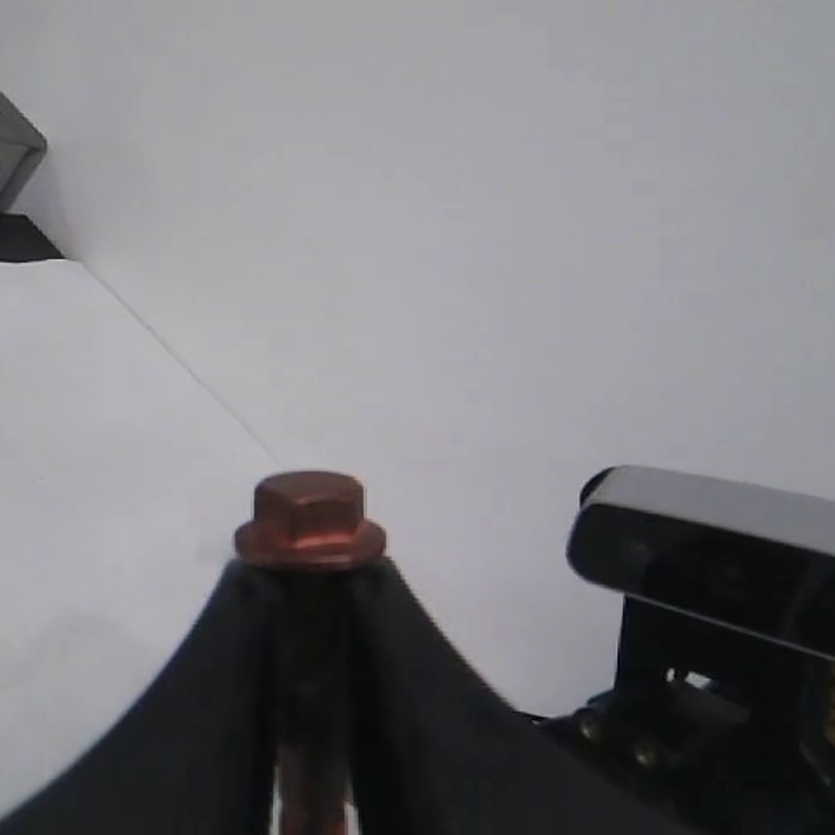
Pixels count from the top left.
Query: What depth does the camera see the copper-coloured flanged bolt at pixel (x=307, y=526) at, in centimeters? Number only.
Result: 10.8
Query: Give me the width of the copper-coloured flanged bolt at pixel (x=307, y=526), please. (in centimeters) Number only.
Result: 1.6
